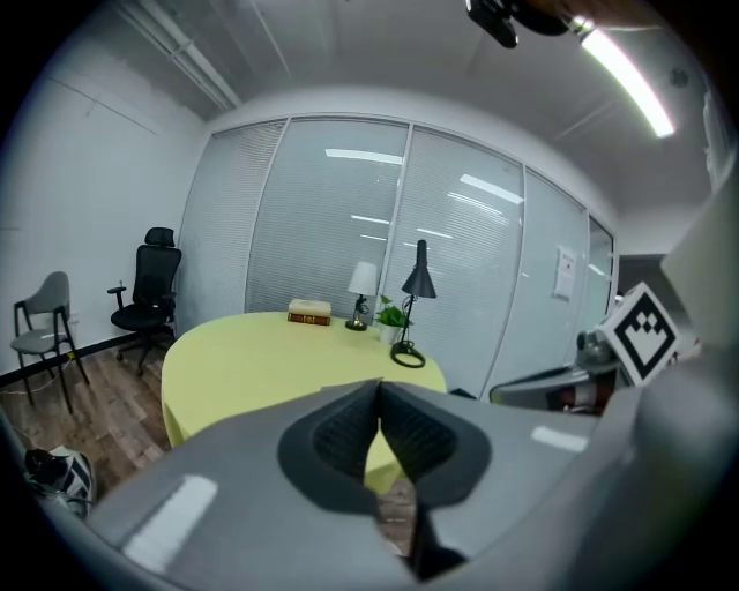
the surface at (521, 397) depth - 12 cm
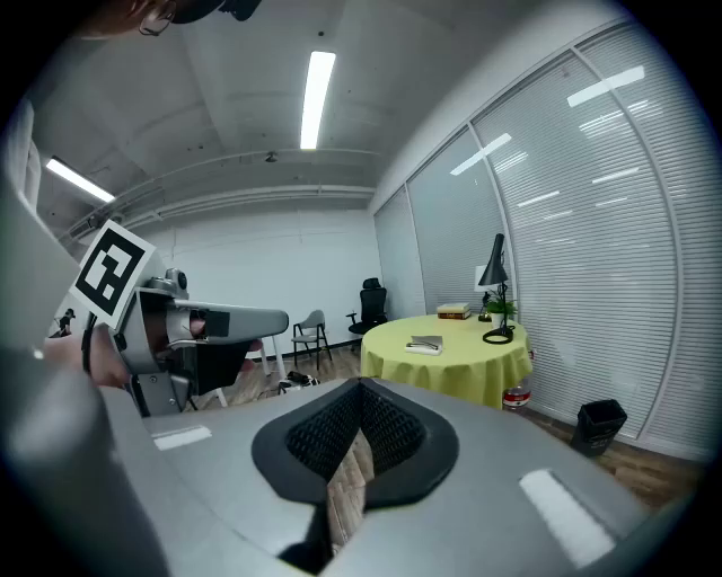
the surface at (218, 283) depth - 249 cm
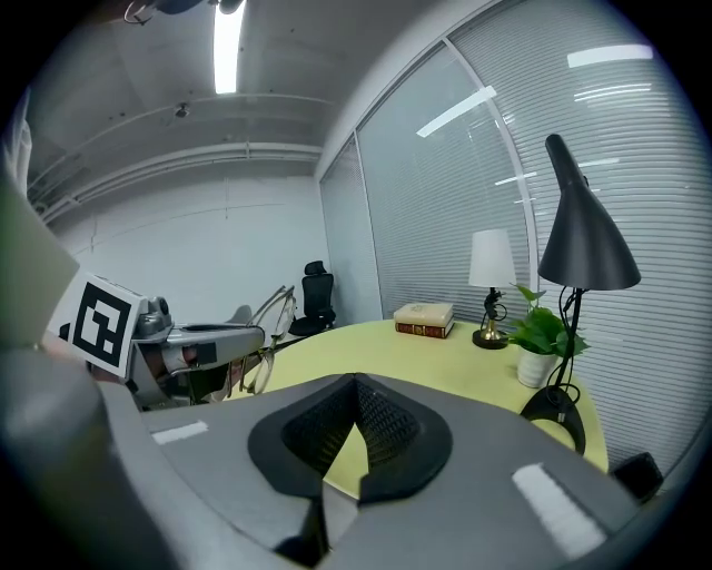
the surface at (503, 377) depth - 31 cm
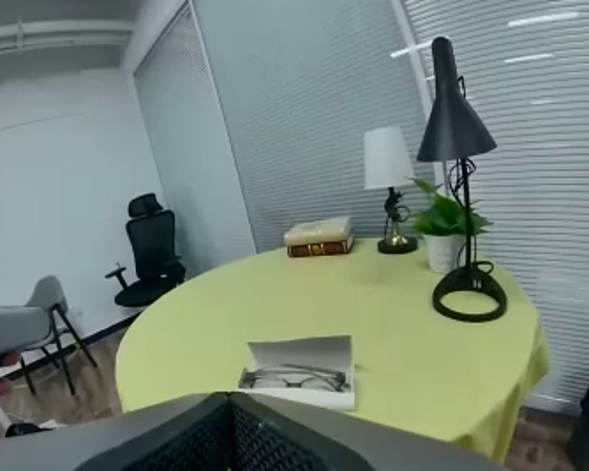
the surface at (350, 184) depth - 122 cm
